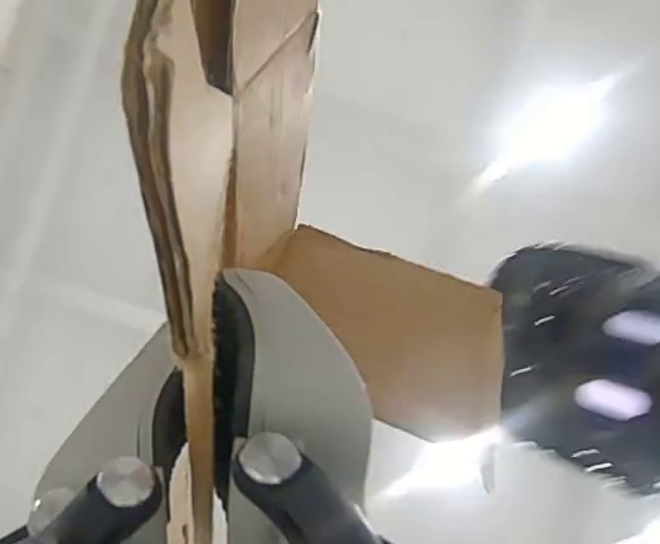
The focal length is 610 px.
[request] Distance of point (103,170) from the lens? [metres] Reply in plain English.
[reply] The camera is separated from point (103,170) by 3.780 m.
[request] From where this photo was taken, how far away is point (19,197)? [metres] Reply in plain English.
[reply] The camera is separated from point (19,197) by 3.632 m.
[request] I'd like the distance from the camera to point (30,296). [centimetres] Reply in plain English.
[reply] From the lens, point (30,296) is about 368.3 cm away.
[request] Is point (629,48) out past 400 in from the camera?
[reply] No.
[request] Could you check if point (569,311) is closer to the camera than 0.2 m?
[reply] No.
